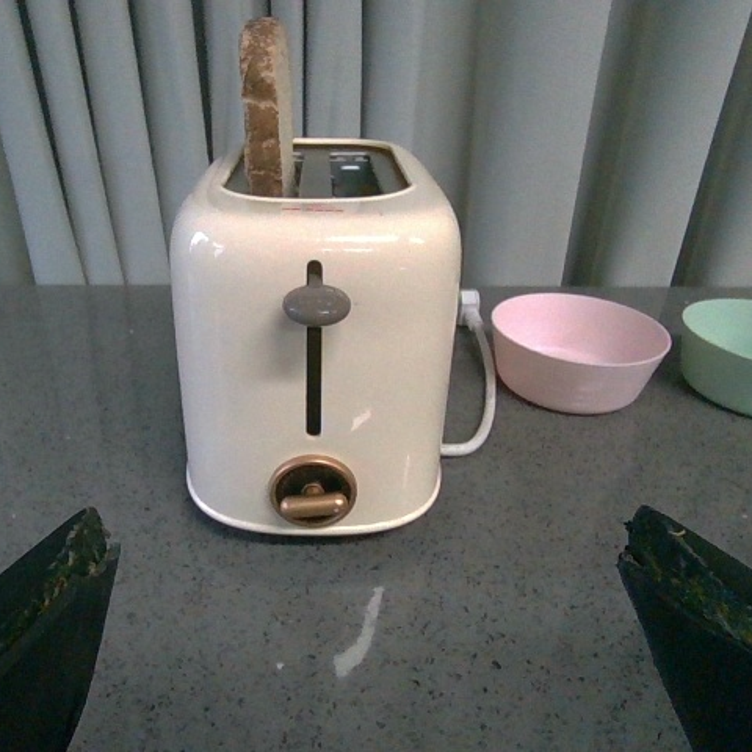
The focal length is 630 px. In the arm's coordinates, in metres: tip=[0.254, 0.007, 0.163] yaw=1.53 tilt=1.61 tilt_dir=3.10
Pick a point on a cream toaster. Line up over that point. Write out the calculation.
Cream toaster: pixel (317, 336)
Where the gripper would land: below the image
Gap right in the image ≈ -0.003 m
Gap up in the image ≈ 0.136 m
Image right, in the arm's axes = (cos(yaw), sin(yaw)) = (cos(1.53), sin(1.53)) = (0.041, 0.999)
Image up, in the arm's axes = (-sin(yaw), cos(yaw)) = (-0.999, 0.041)
Move = gap right × image right + gap up × image up = -0.003 × (0.041, 0.999) + 0.136 × (-0.999, 0.041) = (-0.136, 0.003) m
New position = tip + move = (0.254, 0.007) + (-0.136, 0.003) = (0.118, 0.010) m
Distance to move = √((-0.136)² + 0.003²) = 0.136 m
Lined up before moving (within 0.02 m)? 0.136 ≥ 0.02, so no
